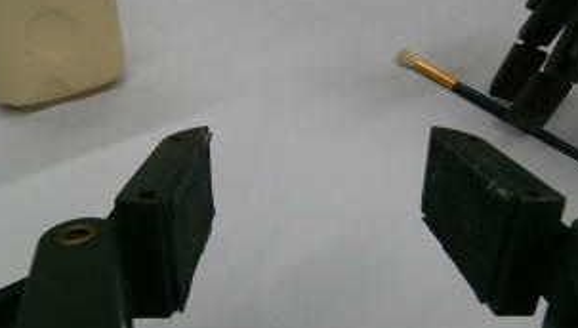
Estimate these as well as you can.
The cup @ (31,6) lies at roughly 8.1 in from the camera.
The range from the camera to the surface at (92,241) is 2.8 in.
The distance separating the cup @ (31,6) and the brush @ (461,86) is roughly 10.8 in.
Measured from the camera, the brush @ (461,86) is 12.0 in away.
The camera sees the surface at (203,271) at a depth of 7.1 in.
The distance between the camera and the surface at (462,191) comes out to 3.5 in.
The camera sees the surface at (491,86) at a depth of 12.1 in.
From the viewpoint of this photo, the surface at (561,17) is 10.6 in away.
